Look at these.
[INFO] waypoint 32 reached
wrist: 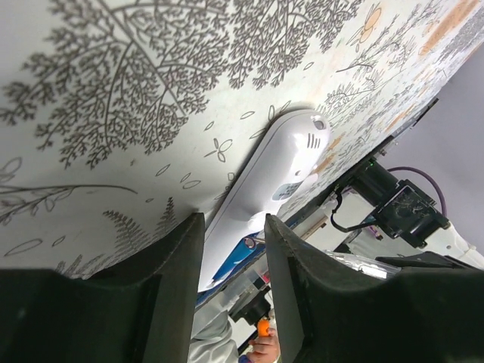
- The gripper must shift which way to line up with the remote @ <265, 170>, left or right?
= right
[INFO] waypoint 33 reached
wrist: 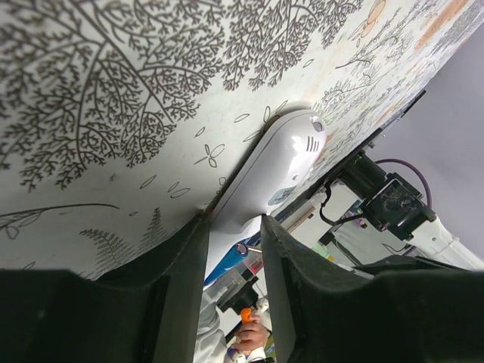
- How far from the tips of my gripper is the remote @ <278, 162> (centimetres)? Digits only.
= 4.1
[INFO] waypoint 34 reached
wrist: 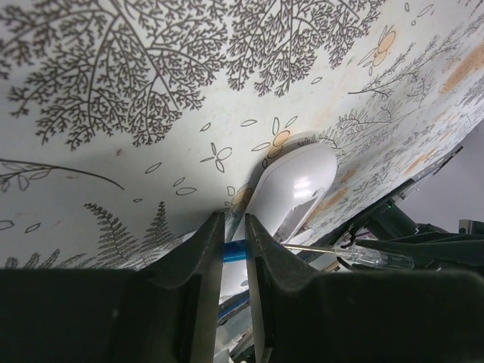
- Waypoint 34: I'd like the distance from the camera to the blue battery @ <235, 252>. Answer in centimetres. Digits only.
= 14.6
